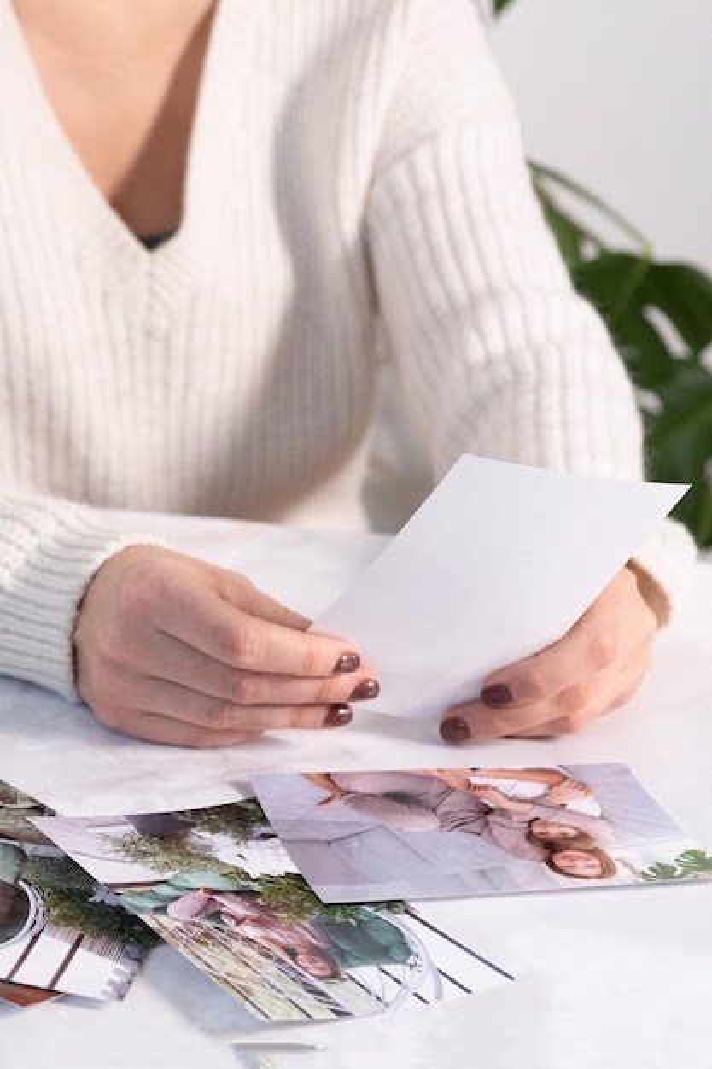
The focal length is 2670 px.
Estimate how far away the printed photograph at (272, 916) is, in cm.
91.8
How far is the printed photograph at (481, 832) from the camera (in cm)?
99.5
